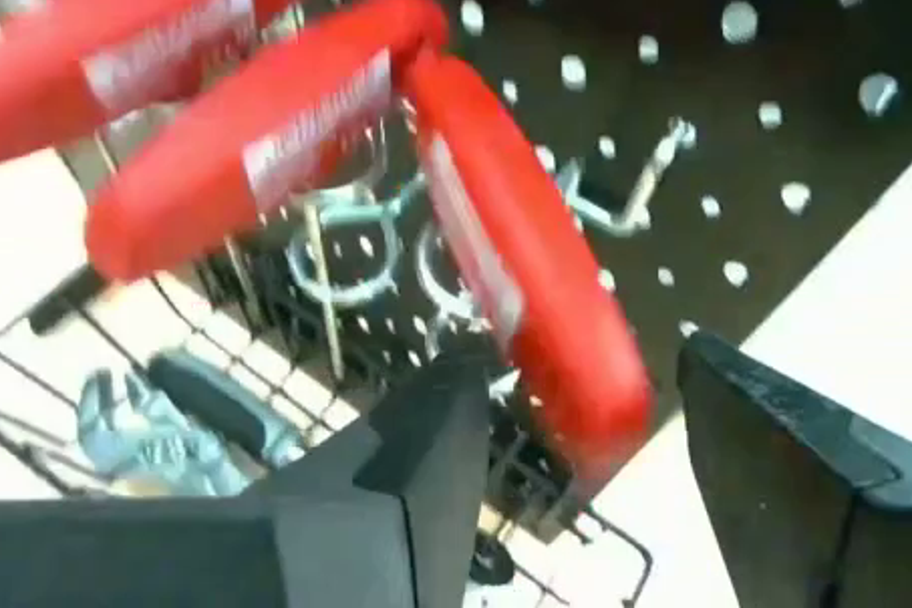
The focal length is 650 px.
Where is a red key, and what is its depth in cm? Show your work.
Pixel: (520, 248)
Endpoints: (471, 288), (576, 232)
Apparent size = √((576 − 471)² + (288 − 232)²) = 119 px
Physical size ≈ 1.9 cm
Depth = focal length × physical size ÷ apparent size = 650 × 1.9 ÷ 119 = 10.4 cm
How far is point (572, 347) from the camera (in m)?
0.091
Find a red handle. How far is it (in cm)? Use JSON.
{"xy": [135, 31], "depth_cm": 11.6}
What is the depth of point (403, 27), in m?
0.120
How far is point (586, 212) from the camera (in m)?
0.148
